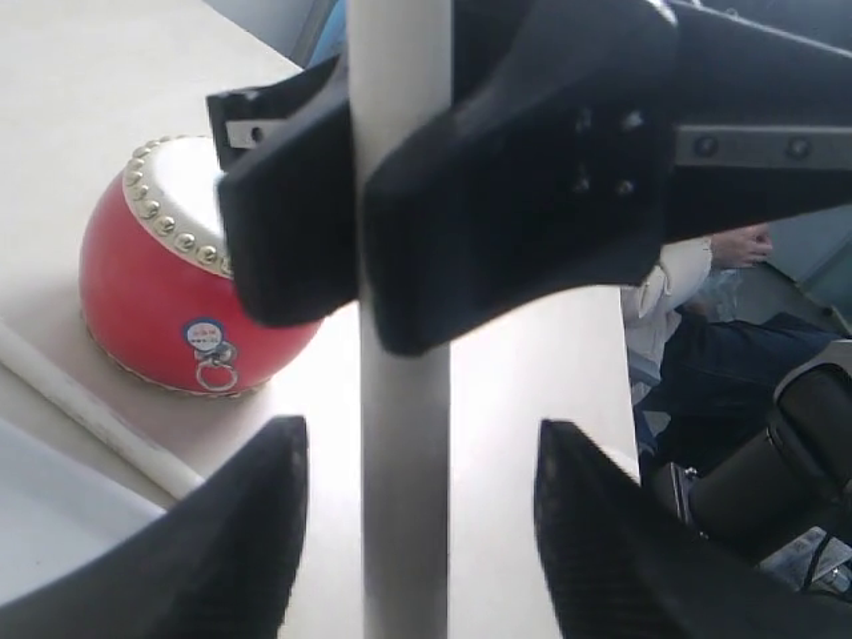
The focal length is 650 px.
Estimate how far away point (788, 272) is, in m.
3.744
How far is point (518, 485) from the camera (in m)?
0.458
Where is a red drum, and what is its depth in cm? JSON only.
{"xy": [153, 293], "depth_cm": 31.5}
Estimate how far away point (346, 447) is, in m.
0.399
